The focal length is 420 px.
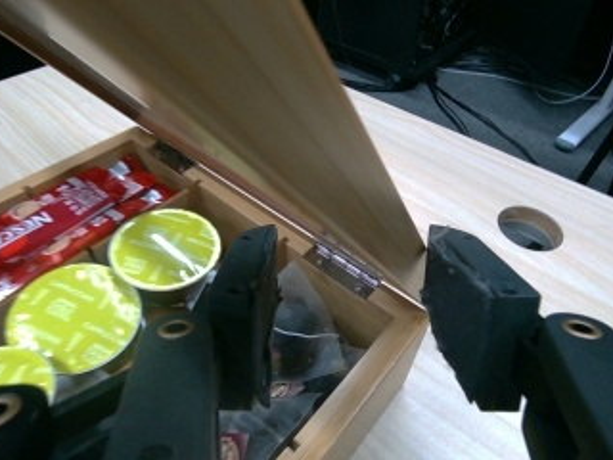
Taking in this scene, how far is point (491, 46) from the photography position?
2004 mm

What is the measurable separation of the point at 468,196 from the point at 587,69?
188.2cm

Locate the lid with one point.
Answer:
(227, 106)

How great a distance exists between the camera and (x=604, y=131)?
160.2cm

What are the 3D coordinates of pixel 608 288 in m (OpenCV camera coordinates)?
(0.213, 0.041, 0.288)

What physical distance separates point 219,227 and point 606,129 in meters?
1.893

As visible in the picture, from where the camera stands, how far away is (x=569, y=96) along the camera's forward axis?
5.678ft

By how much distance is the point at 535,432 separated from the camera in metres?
0.064

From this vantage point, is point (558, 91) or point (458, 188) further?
point (558, 91)

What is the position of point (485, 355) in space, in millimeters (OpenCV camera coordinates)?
(31, 22, 71)

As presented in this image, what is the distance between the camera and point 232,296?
70 millimetres

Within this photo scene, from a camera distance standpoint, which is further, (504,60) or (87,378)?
(504,60)

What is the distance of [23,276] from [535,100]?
200.2cm

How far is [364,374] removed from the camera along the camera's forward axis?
16.5 cm

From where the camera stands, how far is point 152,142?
0.896ft

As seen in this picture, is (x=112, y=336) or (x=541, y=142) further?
(x=541, y=142)

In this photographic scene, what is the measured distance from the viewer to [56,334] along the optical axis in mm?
180

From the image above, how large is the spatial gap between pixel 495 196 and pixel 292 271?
238mm
